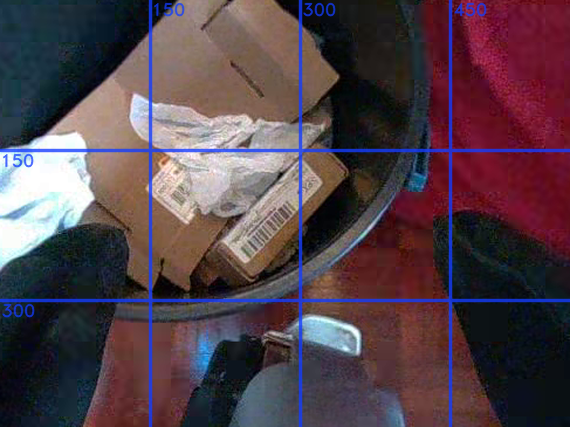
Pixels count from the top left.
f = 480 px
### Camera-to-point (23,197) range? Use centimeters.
29.6cm.

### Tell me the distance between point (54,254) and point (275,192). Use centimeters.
31.1cm.

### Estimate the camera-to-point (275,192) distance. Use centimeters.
38.7cm.

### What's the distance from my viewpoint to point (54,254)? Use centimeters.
7.8cm.

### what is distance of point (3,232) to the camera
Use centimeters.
26.9cm.

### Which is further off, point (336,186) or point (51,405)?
Point (336,186).

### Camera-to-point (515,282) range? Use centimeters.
7.0cm.

